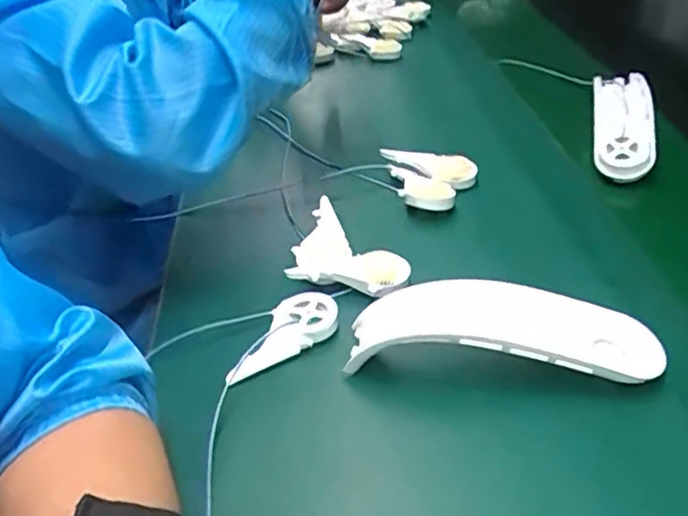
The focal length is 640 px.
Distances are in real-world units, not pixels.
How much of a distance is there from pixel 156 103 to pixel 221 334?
0.18m

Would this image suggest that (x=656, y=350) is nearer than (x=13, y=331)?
No

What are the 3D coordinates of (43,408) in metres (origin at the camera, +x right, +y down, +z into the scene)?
(-0.138, 0.069, 0.294)

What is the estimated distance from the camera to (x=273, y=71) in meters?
0.48

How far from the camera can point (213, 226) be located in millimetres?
611

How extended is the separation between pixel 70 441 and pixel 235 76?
268 mm

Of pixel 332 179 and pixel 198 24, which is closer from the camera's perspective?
pixel 198 24

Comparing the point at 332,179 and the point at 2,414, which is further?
the point at 332,179

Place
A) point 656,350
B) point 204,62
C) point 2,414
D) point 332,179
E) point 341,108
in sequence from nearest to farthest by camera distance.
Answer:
point 2,414 < point 656,350 < point 204,62 < point 332,179 < point 341,108

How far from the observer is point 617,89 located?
2.198 ft

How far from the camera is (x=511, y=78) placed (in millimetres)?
845

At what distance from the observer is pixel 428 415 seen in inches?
15.81

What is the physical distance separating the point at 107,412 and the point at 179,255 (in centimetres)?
33.7

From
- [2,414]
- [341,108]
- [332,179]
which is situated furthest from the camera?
[341,108]

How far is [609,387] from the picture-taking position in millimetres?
389

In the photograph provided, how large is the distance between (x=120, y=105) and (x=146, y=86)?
0.076ft

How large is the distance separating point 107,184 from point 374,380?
271 millimetres

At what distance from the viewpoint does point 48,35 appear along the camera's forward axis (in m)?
0.45

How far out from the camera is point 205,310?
62.8cm

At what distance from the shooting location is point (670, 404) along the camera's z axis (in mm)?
370

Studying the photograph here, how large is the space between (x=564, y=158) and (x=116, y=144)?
0.41m

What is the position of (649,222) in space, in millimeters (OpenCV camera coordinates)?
(283, -33, 591)

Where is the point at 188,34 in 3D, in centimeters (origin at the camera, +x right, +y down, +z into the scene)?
(-11.1, -15.9, 45.4)
